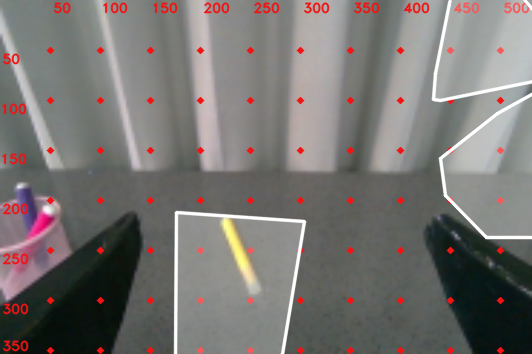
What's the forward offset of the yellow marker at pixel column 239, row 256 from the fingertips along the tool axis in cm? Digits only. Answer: 24.8
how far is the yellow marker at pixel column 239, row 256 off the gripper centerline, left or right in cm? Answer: left: 2.2
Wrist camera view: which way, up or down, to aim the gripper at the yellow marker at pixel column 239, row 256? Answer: down
